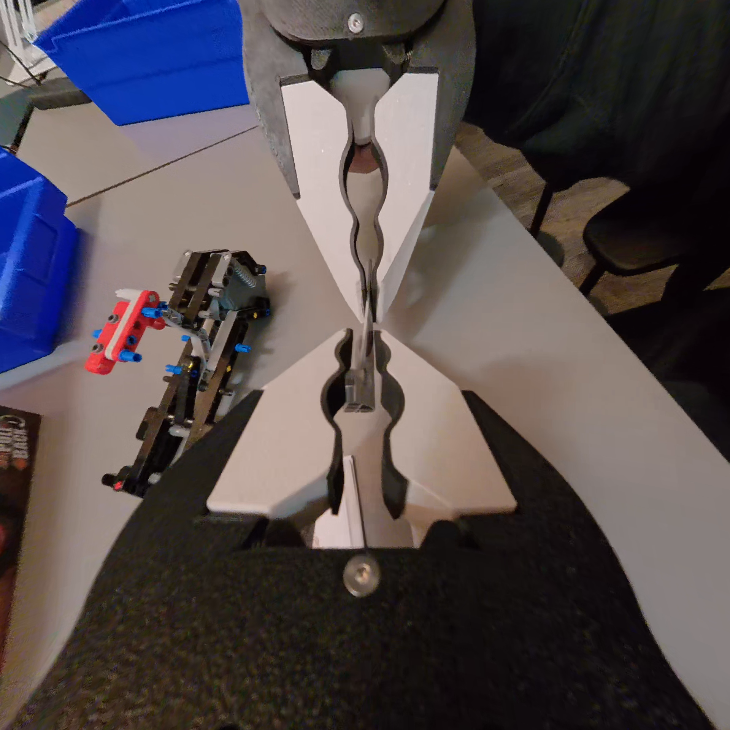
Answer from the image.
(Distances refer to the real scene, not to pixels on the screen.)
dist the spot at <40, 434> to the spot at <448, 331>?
33.6 cm.
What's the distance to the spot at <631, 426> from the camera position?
17.2 cm.
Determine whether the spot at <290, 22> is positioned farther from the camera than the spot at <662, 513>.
No.
